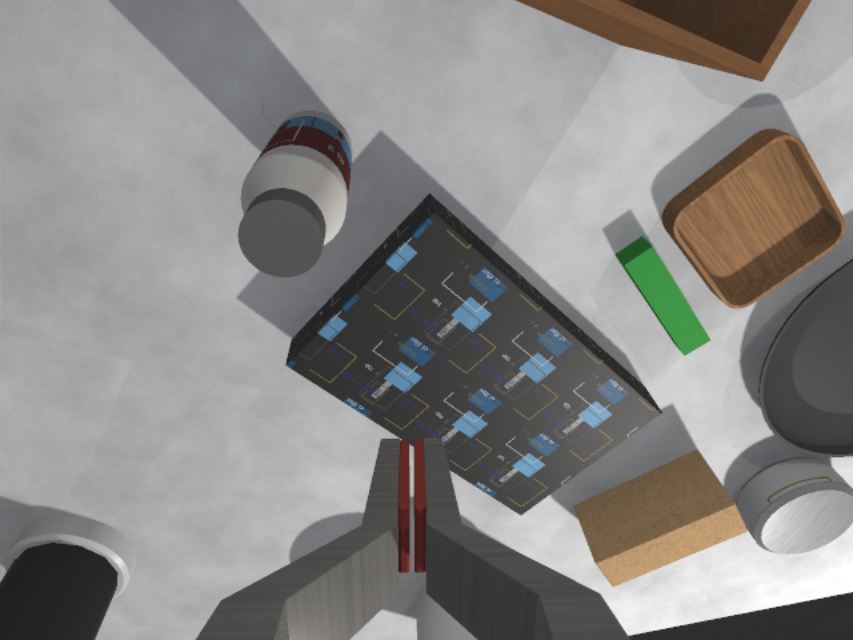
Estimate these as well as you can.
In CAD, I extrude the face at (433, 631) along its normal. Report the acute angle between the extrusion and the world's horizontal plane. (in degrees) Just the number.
1
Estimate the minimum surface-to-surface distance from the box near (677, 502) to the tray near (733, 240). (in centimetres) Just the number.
14.0
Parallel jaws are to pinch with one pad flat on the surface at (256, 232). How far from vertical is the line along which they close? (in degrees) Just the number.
0
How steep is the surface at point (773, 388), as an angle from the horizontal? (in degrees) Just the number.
22
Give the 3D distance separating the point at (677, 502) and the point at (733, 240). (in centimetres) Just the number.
20.2
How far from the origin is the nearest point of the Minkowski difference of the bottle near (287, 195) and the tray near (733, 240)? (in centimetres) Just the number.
18.9
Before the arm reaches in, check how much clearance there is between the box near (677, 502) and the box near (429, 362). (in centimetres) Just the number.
5.9
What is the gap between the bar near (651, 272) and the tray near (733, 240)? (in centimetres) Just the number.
1.3
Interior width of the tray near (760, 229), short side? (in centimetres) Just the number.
7.6
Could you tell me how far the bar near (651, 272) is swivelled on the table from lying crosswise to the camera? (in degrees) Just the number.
52
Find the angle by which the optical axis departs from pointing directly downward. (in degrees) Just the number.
31
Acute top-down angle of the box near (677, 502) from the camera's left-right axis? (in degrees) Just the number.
31
